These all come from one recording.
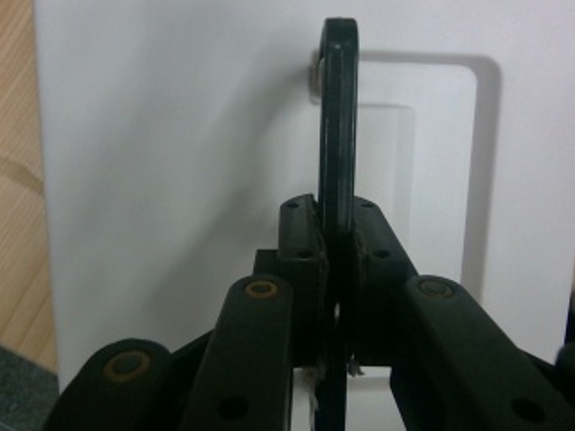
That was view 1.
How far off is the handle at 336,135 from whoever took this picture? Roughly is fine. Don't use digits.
Eight centimetres
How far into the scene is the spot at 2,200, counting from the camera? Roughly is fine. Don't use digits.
Nineteen centimetres
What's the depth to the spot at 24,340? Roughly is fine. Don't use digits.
Twenty centimetres
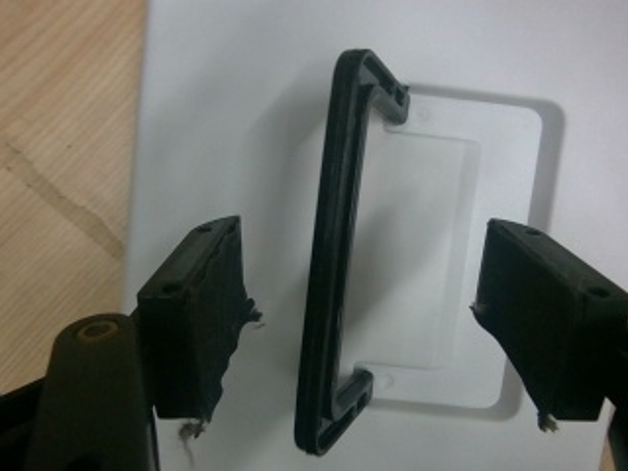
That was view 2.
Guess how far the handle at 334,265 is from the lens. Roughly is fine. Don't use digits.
Ten centimetres
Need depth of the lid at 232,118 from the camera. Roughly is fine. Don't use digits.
Fifteen centimetres
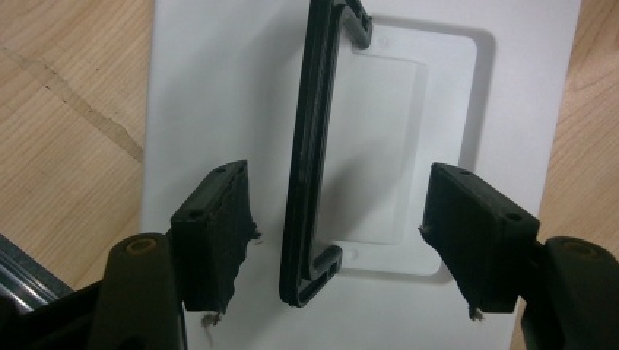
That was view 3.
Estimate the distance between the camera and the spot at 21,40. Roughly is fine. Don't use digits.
Sixteen centimetres
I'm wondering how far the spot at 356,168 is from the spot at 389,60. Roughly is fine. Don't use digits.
Five centimetres
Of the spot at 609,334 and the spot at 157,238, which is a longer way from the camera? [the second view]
The spot at 157,238
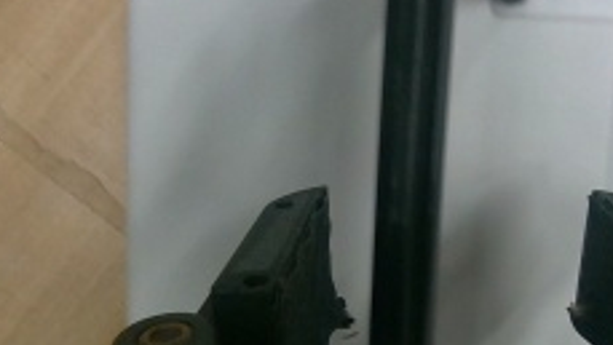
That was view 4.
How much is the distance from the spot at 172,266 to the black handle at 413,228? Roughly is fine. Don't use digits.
Nine centimetres
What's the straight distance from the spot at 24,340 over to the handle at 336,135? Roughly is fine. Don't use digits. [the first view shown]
Twenty centimetres
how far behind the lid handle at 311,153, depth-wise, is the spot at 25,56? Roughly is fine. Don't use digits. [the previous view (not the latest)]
Six centimetres
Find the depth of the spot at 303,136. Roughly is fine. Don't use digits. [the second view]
Fifteen centimetres
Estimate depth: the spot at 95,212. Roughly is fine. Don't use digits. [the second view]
Eighteen centimetres
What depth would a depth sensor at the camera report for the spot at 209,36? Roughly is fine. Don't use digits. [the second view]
Fifteen centimetres
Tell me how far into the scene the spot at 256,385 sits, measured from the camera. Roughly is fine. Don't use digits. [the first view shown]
Five centimetres
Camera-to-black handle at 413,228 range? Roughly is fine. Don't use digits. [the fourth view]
Nine centimetres
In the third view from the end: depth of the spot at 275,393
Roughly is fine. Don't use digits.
Sixteen centimetres
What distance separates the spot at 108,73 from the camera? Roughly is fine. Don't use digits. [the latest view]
Eighteen centimetres
